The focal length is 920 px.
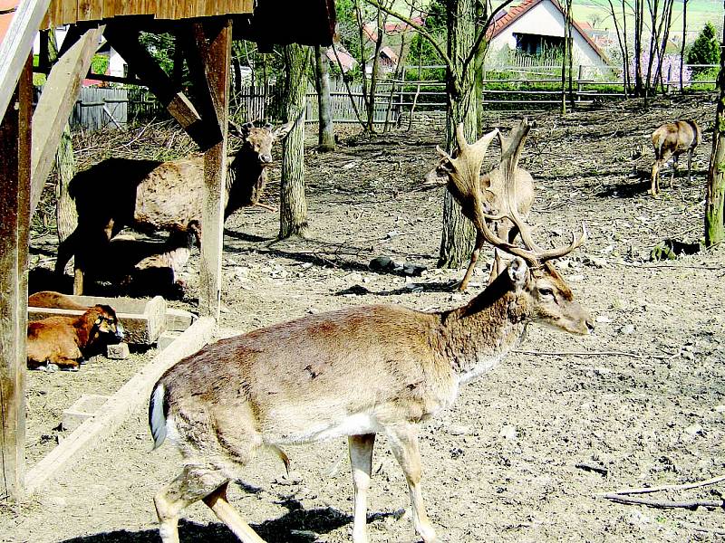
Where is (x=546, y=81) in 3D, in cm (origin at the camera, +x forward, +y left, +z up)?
(3528, -710, 731)

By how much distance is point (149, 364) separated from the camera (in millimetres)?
8133

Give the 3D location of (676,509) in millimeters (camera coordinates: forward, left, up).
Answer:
(5531, -1895, -1441)

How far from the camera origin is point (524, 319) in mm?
5629

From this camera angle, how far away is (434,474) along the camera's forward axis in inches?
241

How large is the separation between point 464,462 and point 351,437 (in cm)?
124

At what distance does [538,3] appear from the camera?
6131 centimetres

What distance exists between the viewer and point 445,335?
18.1ft

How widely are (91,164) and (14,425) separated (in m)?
15.5

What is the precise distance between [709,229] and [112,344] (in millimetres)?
7711

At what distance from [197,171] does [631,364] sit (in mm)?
6054

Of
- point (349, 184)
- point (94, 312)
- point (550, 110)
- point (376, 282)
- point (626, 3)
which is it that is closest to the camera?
point (94, 312)

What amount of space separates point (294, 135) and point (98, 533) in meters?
10.00

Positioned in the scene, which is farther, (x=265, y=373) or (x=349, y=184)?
(x=349, y=184)

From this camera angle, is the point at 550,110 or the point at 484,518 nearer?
the point at 484,518

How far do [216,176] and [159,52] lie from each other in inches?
1181

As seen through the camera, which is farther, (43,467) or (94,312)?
(94,312)

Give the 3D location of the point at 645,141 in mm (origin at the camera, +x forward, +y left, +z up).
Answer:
(20266, -6262, 2876)

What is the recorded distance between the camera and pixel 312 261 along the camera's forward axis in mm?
13680

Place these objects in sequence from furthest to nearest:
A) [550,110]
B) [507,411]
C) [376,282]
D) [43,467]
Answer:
[550,110]
[376,282]
[507,411]
[43,467]

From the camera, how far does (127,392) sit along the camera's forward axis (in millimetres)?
7414

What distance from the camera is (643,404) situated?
7203 mm

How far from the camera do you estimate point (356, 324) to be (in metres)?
5.34
